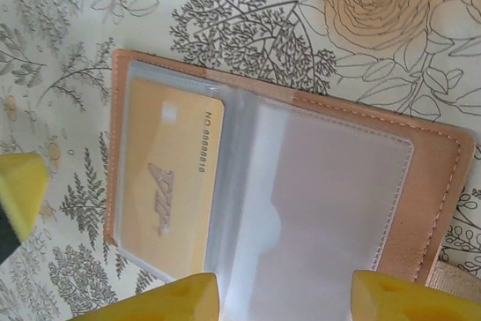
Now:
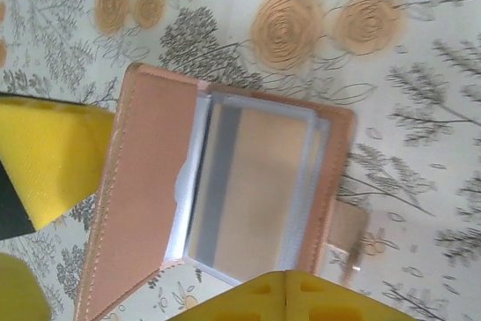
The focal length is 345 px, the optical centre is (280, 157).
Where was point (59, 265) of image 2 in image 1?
[51, 264]
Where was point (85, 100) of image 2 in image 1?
[71, 68]
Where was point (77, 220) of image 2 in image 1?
[70, 216]
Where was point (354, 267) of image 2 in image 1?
out of view
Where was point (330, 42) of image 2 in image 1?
[465, 10]
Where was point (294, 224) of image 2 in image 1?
hidden
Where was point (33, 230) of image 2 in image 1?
moved
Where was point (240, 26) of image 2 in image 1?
out of view
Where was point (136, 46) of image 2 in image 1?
out of view
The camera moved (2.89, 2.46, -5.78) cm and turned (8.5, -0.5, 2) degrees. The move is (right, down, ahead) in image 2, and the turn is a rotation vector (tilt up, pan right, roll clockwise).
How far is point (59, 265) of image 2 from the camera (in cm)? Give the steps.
Same point in image 1: (51, 264)
Lens distortion: small
With the camera's turn undone = (51, 264) rotated by (-8.5, 0.5, -2) degrees = (46, 331)
Disparity in y = 331 - 265 = 66 px
Pixels from centre = 331 - 157 = 174 px
Depth = (focal length * move down - pixels from centre * move ahead) / disparity = (345 * 2.46 - 174 * (-5.78)) / 66 = (848.7 - (-1005.72)) / 66 = 1854.42 / 66 = 28.1 cm
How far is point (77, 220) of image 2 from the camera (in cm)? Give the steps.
Same point in image 1: (70, 216)
Lens distortion: small
With the camera's turn undone = (70, 216) rotated by (-8.5, 0.5, -2) degrees = (69, 278)
Disparity in y = 278 - 220 = 58 px
Pixels from centre = 278 - 157 = 121 px
Depth = (focal length * move down - pixels from centre * move ahead) / disparity = (345 * 2.46 - 121 * (-5.78)) / 58 = (848.7 - (-699.38)) / 58 = 1548.08 / 58 = 26.7 cm
